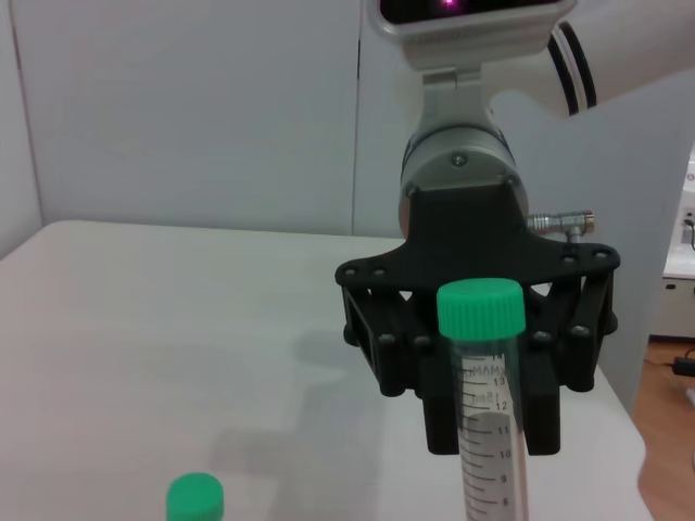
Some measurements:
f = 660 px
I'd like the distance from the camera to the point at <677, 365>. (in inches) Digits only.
77.2
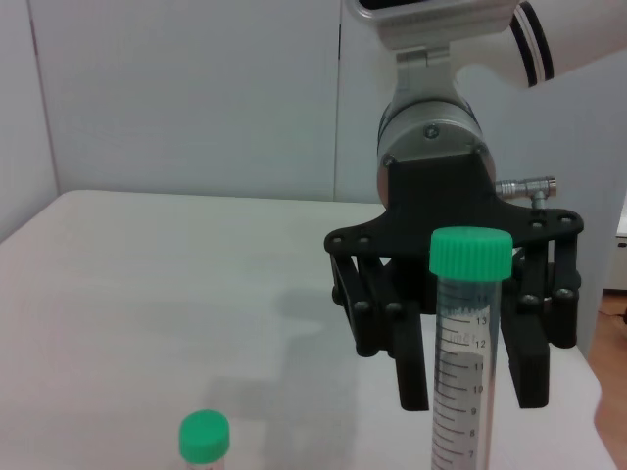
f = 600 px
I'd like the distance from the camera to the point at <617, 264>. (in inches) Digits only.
82.5
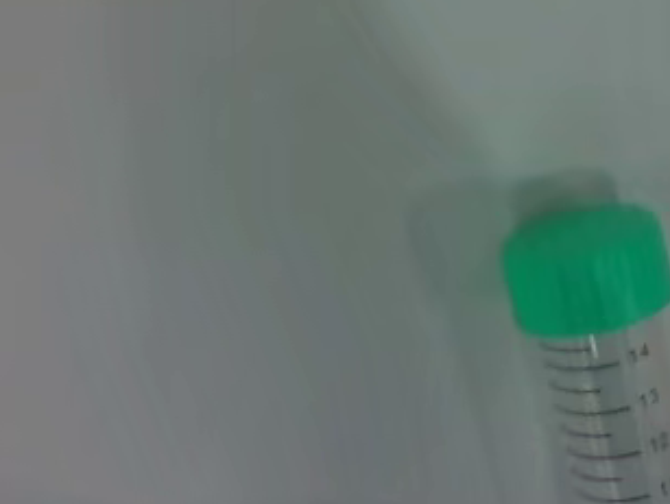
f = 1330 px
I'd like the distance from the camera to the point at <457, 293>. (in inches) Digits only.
7.0
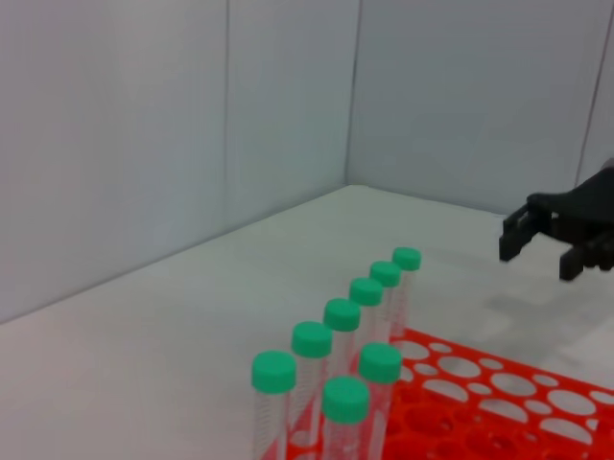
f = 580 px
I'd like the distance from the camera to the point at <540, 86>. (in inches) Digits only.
35.5
